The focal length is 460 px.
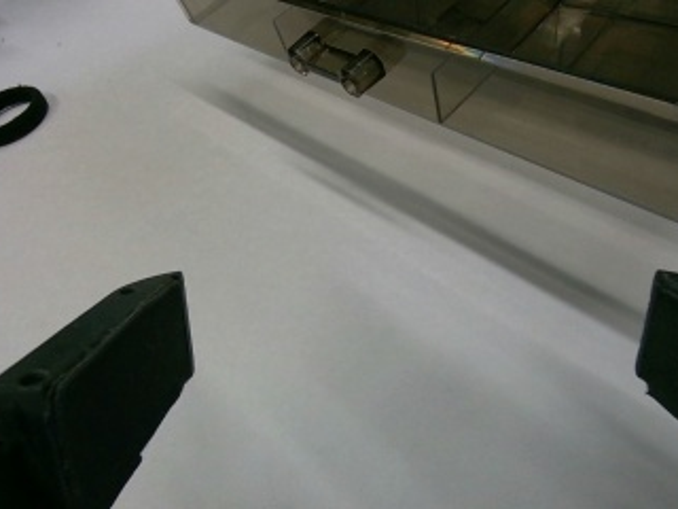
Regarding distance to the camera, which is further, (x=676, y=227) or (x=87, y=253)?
(x=87, y=253)

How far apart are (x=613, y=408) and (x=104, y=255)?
0.181 metres

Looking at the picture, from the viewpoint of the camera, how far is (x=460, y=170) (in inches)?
6.57

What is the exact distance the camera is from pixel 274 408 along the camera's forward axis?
131 millimetres

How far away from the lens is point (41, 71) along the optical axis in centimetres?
30.9

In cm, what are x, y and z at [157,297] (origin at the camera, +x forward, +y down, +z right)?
(7.8, 0.7, -3.0)

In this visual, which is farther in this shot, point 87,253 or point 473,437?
point 87,253

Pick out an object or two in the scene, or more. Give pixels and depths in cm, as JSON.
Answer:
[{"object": "box", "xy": [600, 96], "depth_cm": 9.0}]

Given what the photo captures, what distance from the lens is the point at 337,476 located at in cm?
11.6

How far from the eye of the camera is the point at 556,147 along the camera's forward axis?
109 mm

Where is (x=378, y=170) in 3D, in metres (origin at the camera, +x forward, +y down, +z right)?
(0.177, -0.032, 0.015)

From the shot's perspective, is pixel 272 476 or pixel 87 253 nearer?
pixel 272 476

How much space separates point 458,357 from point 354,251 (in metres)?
0.051

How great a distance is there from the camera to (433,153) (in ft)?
0.577

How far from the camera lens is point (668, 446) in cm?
10.1

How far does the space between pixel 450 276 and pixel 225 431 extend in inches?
3.13

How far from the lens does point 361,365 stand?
13.2cm

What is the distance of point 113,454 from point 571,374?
0.342 feet
